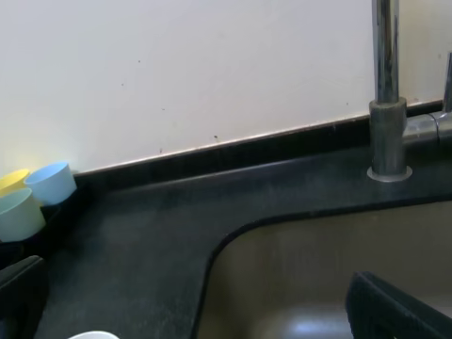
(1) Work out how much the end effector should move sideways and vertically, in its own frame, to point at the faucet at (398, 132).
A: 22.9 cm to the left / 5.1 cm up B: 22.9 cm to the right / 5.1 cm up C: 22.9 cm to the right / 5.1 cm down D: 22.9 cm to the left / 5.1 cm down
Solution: C: 22.9 cm to the right / 5.1 cm down
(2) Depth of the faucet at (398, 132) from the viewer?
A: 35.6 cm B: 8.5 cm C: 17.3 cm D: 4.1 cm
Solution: A: 35.6 cm
